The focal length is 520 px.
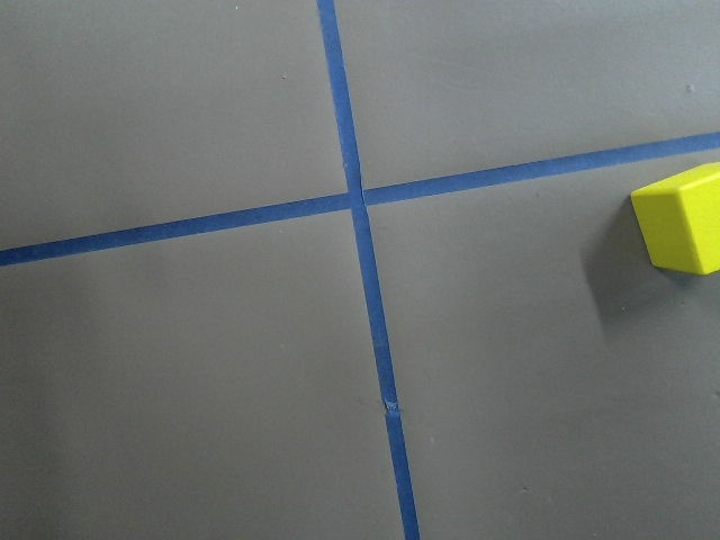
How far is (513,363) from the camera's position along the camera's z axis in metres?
0.329

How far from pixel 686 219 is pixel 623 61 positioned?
106mm

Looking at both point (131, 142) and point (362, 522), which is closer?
point (131, 142)

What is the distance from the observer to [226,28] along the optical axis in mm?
309

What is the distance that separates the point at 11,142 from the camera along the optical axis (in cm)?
31.6

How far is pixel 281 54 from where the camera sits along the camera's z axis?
31.0 centimetres

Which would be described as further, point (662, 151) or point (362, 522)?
point (362, 522)

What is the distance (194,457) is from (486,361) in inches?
7.72

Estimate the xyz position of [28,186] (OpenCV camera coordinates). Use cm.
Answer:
(-20.3, -5.3, 31.9)

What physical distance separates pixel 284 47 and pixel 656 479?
35.8cm

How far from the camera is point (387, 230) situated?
1.053ft

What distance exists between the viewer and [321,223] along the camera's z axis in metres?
0.320

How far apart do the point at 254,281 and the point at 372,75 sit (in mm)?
143

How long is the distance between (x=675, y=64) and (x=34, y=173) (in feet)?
1.285

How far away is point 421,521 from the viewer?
1.116ft

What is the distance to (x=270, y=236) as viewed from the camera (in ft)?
1.053

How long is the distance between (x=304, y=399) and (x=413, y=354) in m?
0.075

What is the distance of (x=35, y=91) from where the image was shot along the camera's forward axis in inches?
12.32

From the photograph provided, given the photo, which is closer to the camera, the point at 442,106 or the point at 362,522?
the point at 442,106

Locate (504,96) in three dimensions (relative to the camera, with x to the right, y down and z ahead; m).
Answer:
(0.086, -0.106, 0.312)

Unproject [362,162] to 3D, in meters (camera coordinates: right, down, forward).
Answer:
(0.001, -0.067, 0.317)
